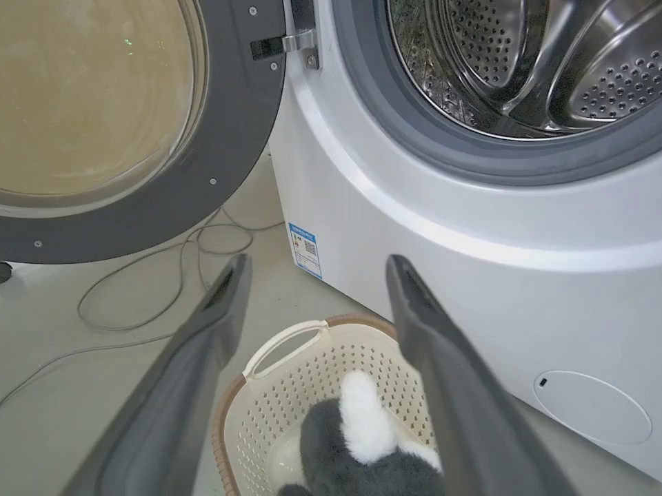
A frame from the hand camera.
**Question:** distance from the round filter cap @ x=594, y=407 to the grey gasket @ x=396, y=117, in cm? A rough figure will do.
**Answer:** 38

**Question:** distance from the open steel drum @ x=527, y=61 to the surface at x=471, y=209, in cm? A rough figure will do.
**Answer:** 39

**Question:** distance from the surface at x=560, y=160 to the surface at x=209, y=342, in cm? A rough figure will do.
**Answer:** 32

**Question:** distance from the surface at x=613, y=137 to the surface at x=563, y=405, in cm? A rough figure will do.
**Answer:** 31

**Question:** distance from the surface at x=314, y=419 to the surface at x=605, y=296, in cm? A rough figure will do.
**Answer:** 31

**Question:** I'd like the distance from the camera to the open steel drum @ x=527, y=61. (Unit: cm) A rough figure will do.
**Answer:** 57

